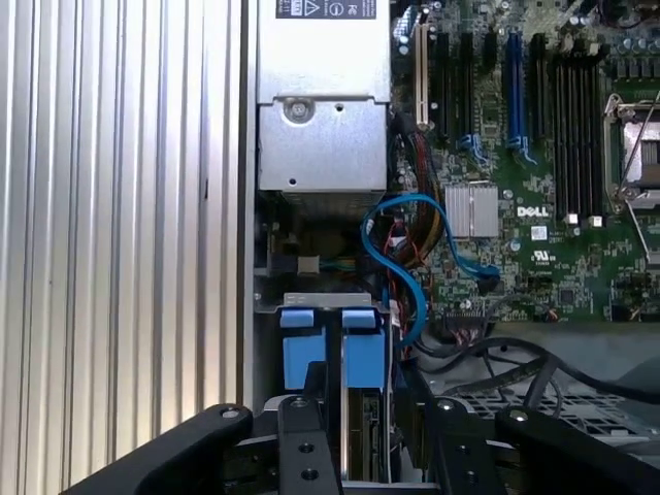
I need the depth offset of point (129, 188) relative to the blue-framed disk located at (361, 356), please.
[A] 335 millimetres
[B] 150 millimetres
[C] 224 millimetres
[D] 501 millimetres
[B]
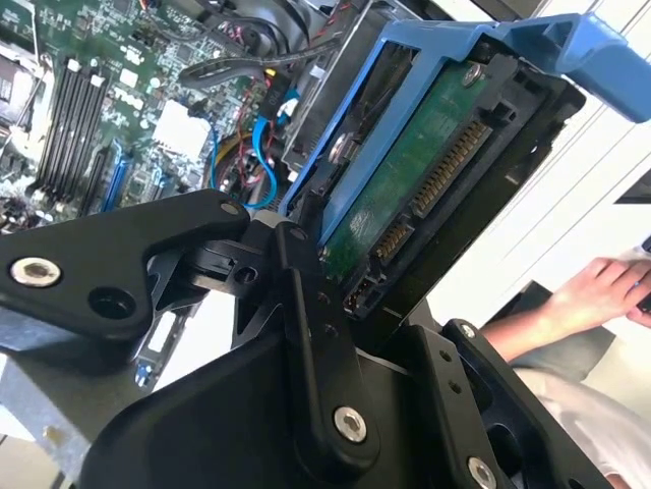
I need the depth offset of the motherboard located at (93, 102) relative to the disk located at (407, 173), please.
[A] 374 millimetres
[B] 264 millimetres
[B]
